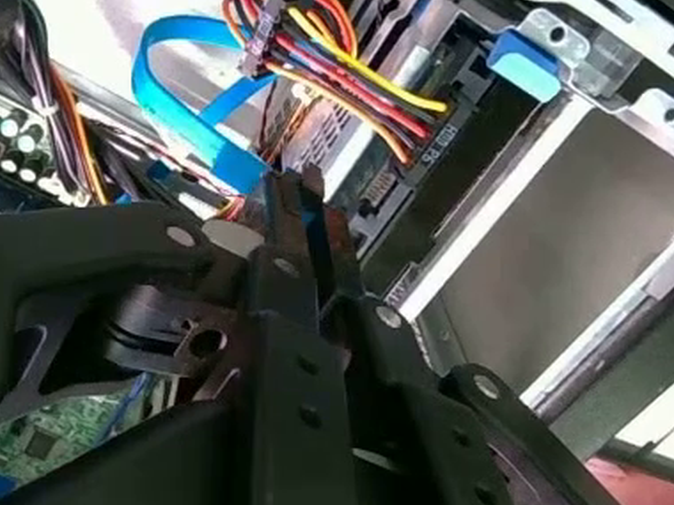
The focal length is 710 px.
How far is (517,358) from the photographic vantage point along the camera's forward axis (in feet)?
0.83

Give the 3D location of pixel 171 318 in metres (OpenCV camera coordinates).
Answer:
(-0.026, 0.010, 0.110)

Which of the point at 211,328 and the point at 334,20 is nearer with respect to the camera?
the point at 211,328

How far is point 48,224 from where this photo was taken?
0.320 ft

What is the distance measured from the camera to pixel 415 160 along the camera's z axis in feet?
0.56

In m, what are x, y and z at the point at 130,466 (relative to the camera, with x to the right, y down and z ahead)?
(-0.023, 0.024, 0.075)

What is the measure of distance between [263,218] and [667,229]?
0.415ft

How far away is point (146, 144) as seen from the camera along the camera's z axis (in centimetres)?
27.1

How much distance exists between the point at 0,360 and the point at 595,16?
13.6 centimetres

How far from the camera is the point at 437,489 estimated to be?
8.8cm

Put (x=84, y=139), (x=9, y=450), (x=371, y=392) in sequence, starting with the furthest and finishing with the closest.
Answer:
(x=9, y=450) > (x=84, y=139) > (x=371, y=392)

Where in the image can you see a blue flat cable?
(192,93)

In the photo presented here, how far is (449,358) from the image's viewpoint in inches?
11.31

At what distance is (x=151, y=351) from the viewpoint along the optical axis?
11.2 cm

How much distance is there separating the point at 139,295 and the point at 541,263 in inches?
7.54

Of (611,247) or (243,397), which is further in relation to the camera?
(611,247)

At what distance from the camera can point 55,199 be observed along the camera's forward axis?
30.8 centimetres

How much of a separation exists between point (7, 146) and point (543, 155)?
232 mm
